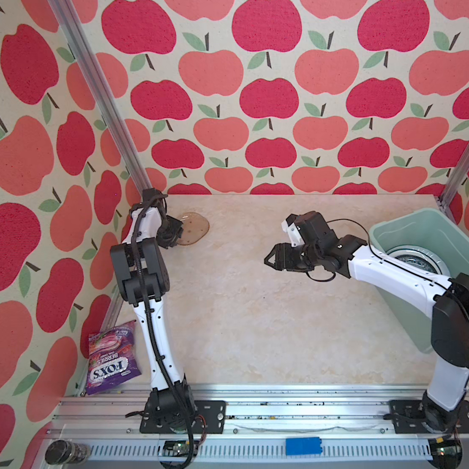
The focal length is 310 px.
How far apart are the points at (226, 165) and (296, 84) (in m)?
0.393
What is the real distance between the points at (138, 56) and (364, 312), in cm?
98.8
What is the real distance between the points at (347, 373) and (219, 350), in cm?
35.7
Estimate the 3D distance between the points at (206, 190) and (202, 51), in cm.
52.7
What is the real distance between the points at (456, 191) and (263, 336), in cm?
91.7
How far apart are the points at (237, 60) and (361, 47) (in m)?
0.351
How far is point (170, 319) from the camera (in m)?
0.917
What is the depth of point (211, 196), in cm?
125.0
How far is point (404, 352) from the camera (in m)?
0.859
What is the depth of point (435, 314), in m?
0.476
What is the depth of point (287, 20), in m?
0.819
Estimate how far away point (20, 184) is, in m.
0.651
